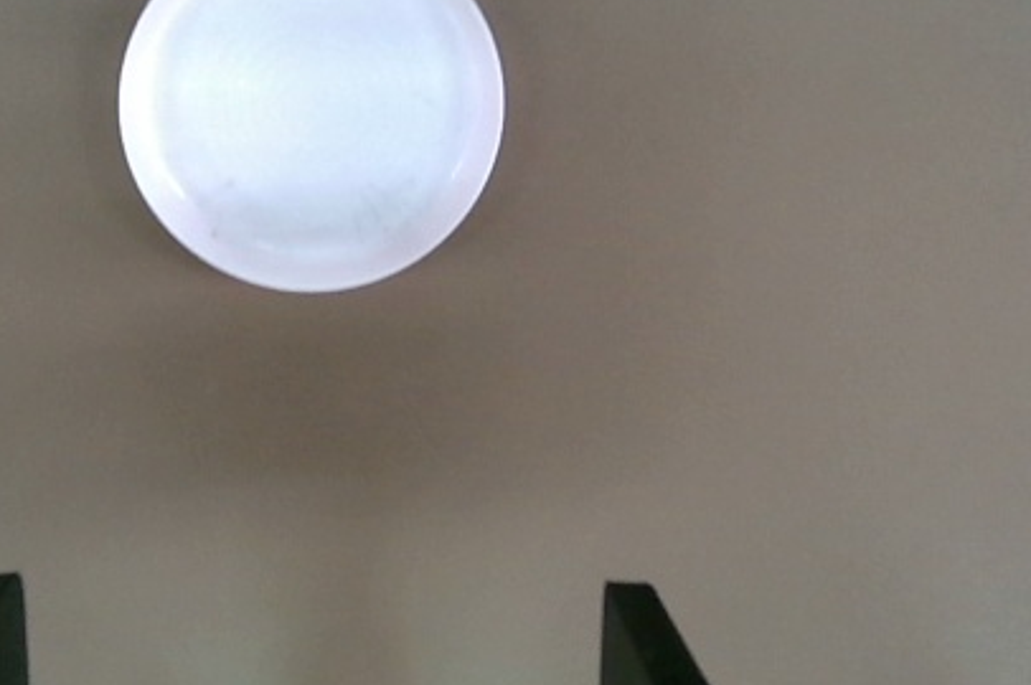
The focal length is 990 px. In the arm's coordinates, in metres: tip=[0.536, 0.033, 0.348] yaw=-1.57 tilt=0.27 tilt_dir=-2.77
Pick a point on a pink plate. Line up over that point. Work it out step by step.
Pink plate: pixel (313, 100)
Going straight down, the gripper lands at: (286, 116)
Gap right in the picture ≈ 0.014 m
Gap up in the picture ≈ 0.008 m
Picture right, in the arm's axes = (cos(yaw), sin(yaw)) = (cos(-1.57), sin(-1.57)) = (0.001, -1.000)
Picture up, in the arm's axes = (-sin(yaw), cos(yaw)) = (1.000, 0.001)
Move = gap right · picture right + gap up · picture up = 0.014 · (0.001, -1.000) + 0.008 · (1.000, 0.001) = (0.008, -0.014) m
Target = tip + move = (0.536, 0.033) + (0.008, -0.014) = (0.544, 0.019) m
Length of the move = √(0.008² + (-0.014)²) = 0.016 m
Lined up before moving (within 0.02 m)? 0.016 < 0.02, so yes
